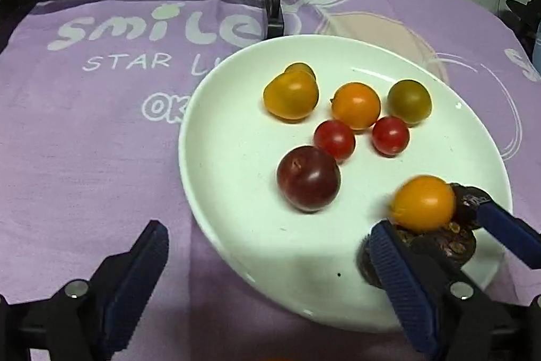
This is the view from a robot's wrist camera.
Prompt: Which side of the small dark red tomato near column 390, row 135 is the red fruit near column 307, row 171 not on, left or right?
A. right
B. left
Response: A. right

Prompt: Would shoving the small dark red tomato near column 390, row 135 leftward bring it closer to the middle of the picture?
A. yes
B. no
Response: A. yes

